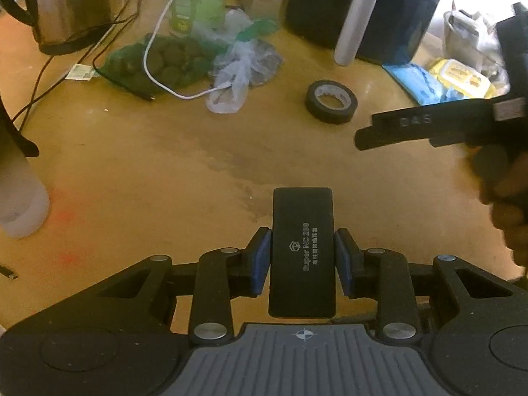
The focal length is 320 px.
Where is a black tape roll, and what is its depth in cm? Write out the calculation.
Location: (331, 115)
Endpoints: (307, 92), (354, 111)
Size in the image = √((354 - 307)² + (111 - 92)²) = 51 px
True size ≈ 7.0 cm
Distance from the camera = focal length · true size / size in the image = 320 · 7.0 / 51 = 43.9 cm
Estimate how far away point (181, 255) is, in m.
0.279
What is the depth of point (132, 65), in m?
0.360
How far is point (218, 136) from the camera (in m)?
0.373
